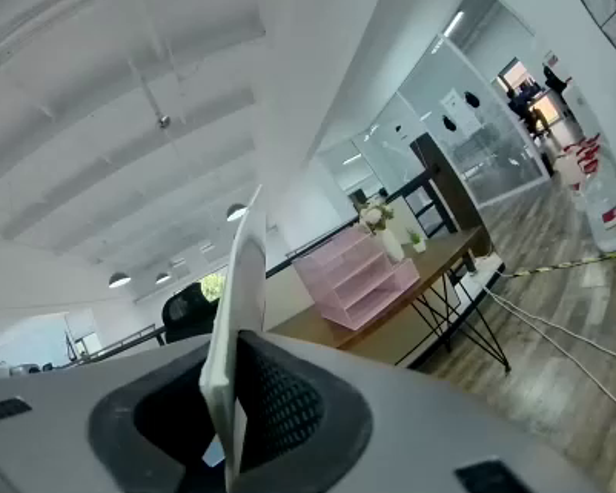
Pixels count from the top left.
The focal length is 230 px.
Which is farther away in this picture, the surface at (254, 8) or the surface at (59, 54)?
The surface at (254, 8).
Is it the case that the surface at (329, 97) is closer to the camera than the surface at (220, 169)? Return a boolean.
True
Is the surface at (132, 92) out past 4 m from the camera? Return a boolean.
False
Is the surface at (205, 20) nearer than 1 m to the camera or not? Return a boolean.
False
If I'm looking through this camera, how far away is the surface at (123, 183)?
3.16 m.
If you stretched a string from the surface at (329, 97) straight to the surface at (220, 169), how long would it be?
3.32 m.
